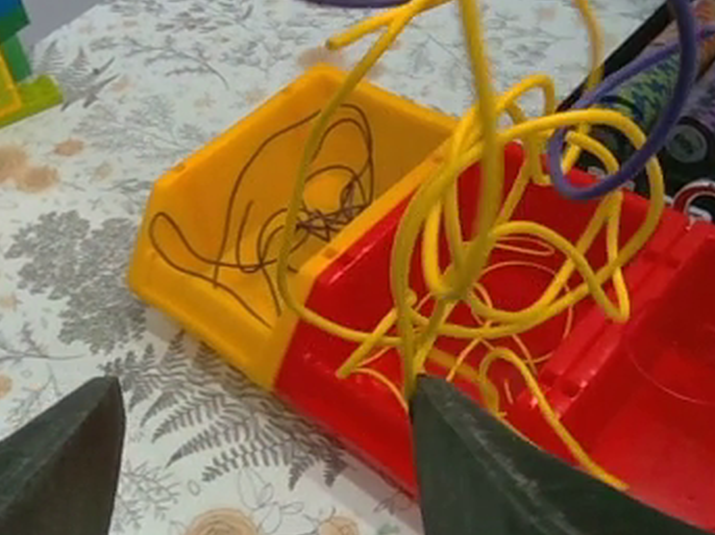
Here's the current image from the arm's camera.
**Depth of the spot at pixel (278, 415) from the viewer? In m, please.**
approx. 0.436 m

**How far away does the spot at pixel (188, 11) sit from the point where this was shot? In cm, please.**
approx. 73.1 cm

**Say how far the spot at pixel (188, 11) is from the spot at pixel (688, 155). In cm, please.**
approx. 44.1 cm

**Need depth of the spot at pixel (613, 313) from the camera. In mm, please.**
approx. 352 mm

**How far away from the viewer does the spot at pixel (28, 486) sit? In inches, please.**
approx. 3.5 in

